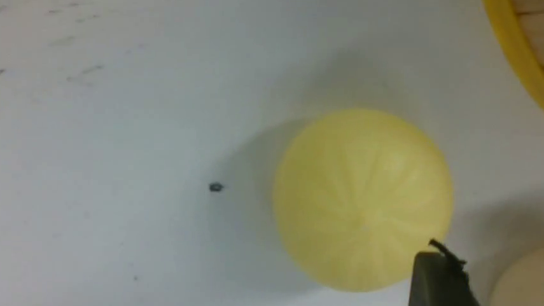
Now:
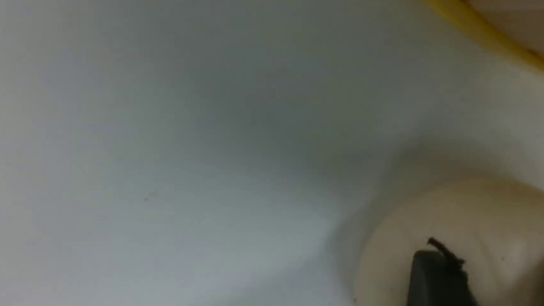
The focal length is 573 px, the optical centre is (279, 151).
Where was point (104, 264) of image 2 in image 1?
[303, 272]
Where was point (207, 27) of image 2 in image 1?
[396, 115]
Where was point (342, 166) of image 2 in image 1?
[474, 216]
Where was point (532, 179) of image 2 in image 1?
out of view
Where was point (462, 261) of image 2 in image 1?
on the gripper
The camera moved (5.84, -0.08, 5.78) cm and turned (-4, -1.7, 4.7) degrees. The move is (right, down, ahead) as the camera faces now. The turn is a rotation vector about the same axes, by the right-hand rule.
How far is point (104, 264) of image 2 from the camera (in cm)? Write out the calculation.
Same point in image 1: (303, 272)
Lens distortion: small
With the camera's turn undone = (303, 272) rotated by (4, 1.7, -4.7) degrees = (328, 228)
Parallax in x = 328 - 104 = 224 px
Pixels from centre = 328 - 279 = 49 px
Depth = (focal length * move right - pixels from centre * move ahead) / parallax = (573 * 5.84 - 49 * 5.78) / 224 = (3346.32 - 283.22) / 224 = 3063.1 / 224 = 13.7 cm
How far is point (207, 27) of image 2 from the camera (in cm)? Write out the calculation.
Same point in image 1: (396, 115)
Lens distortion: small
With the camera's turn undone = (396, 115) rotated by (4, 1.7, -4.7) degrees = (410, 64)
Parallax in x = 410 - 207 = 203 px
Pixels from centre = 410 - 279 = 131 px
Depth = (focal length * move right - pixels from centre * move ahead) / parallax = (573 * 5.84 - 131 * 5.78) / 203 = (3346.32 - 757.18) / 203 = 2589.14 / 203 = 12.8 cm
